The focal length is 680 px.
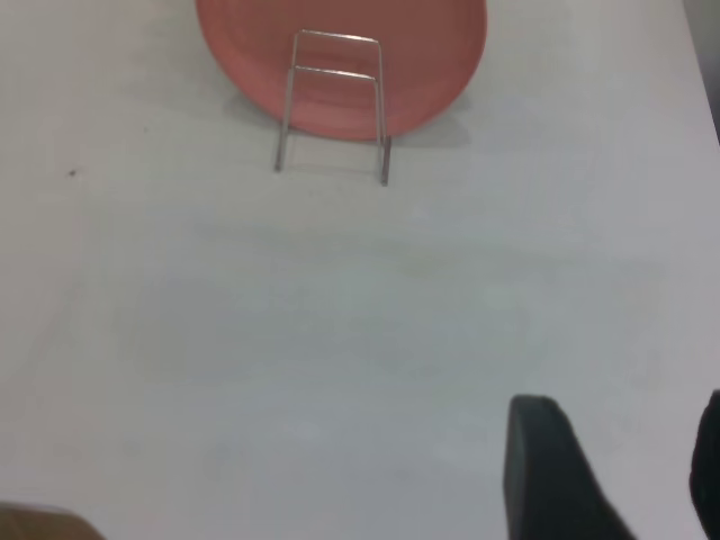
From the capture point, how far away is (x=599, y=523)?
8.6 cm

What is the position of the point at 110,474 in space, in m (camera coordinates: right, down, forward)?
(-0.147, 0.120, 0.418)

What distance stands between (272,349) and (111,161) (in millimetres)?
209

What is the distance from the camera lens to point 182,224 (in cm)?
51.4

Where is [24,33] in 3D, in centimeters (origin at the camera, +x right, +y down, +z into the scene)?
(-29.2, -21.5, 61.1)

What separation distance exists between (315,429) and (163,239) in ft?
0.604

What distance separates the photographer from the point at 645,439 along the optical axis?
0.443 metres

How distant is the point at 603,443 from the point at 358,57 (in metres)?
0.324

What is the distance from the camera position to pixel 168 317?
0.473 metres

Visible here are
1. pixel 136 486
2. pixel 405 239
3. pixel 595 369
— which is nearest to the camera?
pixel 136 486

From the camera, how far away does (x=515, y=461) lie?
115mm

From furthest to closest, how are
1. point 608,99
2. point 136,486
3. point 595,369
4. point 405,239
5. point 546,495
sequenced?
point 608,99 > point 405,239 > point 595,369 > point 136,486 > point 546,495

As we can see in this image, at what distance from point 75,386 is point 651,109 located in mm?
508

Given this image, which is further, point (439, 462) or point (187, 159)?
point (187, 159)

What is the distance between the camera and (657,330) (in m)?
0.484

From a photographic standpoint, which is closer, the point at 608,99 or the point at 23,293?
the point at 23,293

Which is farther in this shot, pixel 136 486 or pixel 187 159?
pixel 187 159

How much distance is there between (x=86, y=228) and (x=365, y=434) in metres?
0.256

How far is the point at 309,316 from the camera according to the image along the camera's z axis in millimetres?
478

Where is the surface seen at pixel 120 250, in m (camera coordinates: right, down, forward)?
(-0.169, -0.018, 0.500)

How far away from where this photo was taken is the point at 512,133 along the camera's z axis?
1.884ft

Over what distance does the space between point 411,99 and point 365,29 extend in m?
0.062

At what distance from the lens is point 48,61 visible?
23.40 inches
